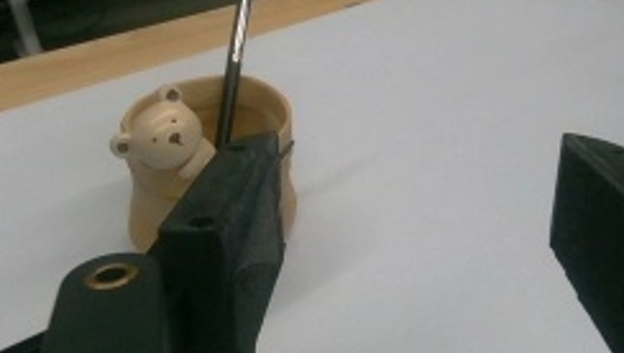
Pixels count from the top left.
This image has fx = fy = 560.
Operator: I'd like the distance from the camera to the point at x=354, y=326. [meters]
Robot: 0.272 m
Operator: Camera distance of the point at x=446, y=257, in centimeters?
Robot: 30.5 cm
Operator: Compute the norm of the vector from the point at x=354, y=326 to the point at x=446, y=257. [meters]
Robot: 0.069 m
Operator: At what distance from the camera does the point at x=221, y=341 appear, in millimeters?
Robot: 76 mm
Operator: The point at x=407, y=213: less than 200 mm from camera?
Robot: nope
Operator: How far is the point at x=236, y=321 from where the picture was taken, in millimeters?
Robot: 77 mm
